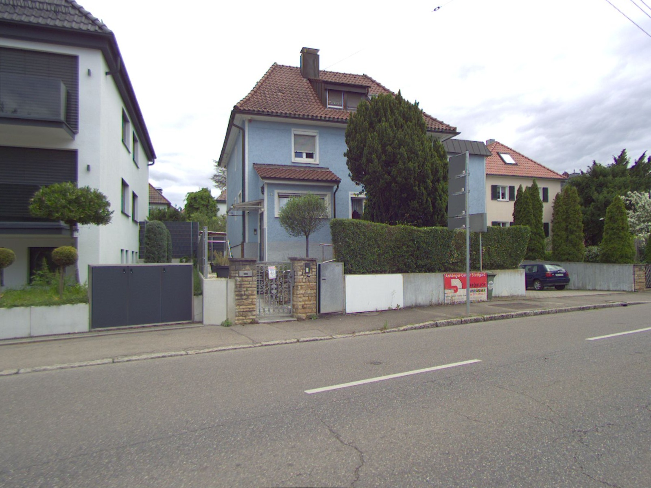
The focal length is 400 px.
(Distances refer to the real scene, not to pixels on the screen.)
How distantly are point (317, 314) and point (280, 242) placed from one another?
7.39m

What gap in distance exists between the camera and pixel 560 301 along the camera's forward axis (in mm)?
12709

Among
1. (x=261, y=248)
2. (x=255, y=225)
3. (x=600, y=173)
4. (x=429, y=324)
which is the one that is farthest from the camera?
(x=600, y=173)

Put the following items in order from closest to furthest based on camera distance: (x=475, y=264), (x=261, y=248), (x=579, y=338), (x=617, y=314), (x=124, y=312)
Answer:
(x=579, y=338)
(x=124, y=312)
(x=617, y=314)
(x=475, y=264)
(x=261, y=248)

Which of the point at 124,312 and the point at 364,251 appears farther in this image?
the point at 364,251

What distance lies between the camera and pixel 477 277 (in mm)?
13287

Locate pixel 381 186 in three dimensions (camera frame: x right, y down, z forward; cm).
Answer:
(195, -194, 1430)

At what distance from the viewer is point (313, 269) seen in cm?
985

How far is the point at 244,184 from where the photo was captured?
17548 millimetres

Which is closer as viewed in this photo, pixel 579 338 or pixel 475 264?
pixel 579 338

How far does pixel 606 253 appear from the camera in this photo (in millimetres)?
20734

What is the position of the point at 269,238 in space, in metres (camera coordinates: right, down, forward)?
(-2.31, -0.24, 16.42)

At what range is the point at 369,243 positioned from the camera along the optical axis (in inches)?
435

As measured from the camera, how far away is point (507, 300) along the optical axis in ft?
42.3

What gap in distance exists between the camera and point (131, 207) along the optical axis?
1908 cm

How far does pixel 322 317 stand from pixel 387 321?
1485 millimetres

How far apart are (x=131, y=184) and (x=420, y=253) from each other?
44.0ft

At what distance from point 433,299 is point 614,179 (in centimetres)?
2661

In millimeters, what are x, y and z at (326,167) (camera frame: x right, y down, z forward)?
(14, -3424, 18674)

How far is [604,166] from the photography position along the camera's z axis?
31826 millimetres

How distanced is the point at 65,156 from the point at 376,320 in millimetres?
9789

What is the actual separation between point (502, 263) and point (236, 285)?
1110 centimetres

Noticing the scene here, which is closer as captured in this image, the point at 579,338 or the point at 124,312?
the point at 579,338
